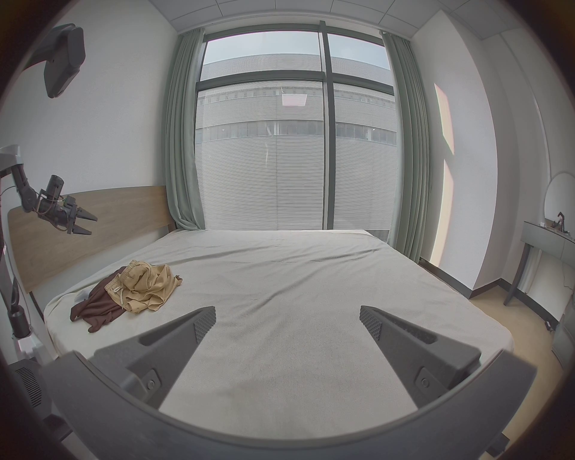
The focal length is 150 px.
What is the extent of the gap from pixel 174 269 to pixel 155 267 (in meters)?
0.103

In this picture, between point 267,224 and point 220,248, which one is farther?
point 267,224

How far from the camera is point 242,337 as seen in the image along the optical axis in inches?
14.68

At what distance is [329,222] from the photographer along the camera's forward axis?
4.917 feet

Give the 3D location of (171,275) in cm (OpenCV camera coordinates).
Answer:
(-50.7, 19.4, 56.6)

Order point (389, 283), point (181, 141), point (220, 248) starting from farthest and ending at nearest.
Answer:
1. point (181, 141)
2. point (220, 248)
3. point (389, 283)

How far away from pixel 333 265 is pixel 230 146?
1478 millimetres

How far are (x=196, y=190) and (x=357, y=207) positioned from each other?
5.330 ft

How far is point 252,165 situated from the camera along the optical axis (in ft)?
4.853

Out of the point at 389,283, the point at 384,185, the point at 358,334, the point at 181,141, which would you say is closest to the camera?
the point at 358,334

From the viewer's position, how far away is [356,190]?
143.6cm

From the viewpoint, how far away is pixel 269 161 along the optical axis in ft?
4.851

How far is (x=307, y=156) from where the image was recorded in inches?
58.02

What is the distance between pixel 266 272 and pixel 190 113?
5.493ft

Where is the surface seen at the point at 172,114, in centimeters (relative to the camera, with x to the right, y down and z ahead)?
(-113.9, -115.0, 108.5)

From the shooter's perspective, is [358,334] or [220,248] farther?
[220,248]

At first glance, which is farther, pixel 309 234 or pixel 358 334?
pixel 309 234

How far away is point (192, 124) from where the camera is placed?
1.209 m

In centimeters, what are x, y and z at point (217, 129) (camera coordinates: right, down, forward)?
(-73.0, -106.7, 137.1)

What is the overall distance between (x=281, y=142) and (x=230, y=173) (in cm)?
60.9

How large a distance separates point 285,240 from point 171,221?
1.209m

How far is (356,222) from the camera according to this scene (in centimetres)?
150.5

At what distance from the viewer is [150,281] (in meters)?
0.475
